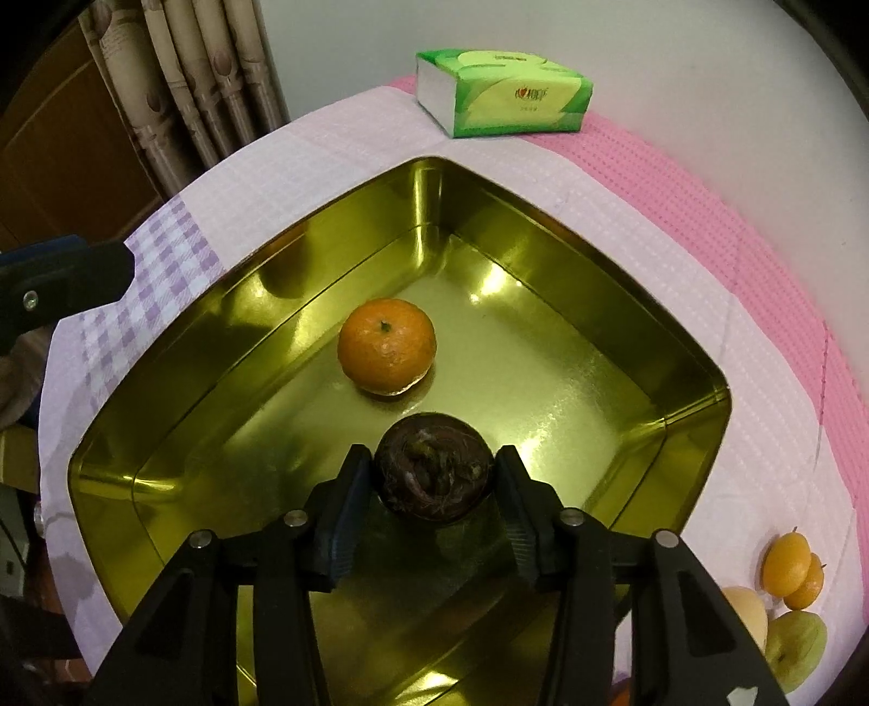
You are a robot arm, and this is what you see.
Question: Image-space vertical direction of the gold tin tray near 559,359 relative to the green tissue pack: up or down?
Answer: down

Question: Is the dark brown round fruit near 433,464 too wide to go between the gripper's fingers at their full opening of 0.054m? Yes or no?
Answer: no

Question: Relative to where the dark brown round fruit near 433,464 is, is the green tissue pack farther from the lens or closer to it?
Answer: farther

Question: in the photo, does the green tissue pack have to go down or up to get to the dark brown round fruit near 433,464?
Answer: down

